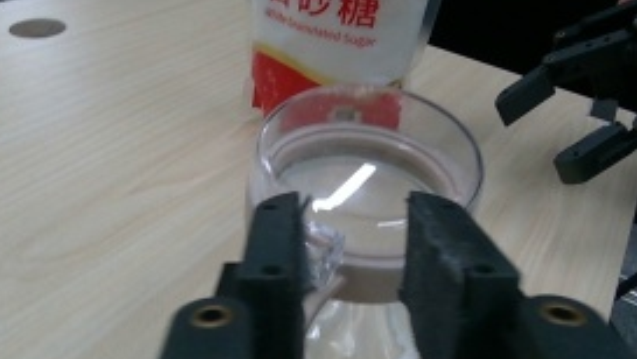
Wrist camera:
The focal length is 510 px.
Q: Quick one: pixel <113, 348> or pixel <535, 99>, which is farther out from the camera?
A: The farther one is pixel <535, 99>.
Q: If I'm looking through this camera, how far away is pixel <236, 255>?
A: Approximately 27.1 cm.
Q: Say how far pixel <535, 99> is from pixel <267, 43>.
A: Roughly 18.5 cm in a straight line.
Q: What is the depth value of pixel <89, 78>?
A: Roughly 40.5 cm.
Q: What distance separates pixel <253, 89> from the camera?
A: I'd estimate 37.2 cm.
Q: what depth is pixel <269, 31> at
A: Close to 31.3 cm.
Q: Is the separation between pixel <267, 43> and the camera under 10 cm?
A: No
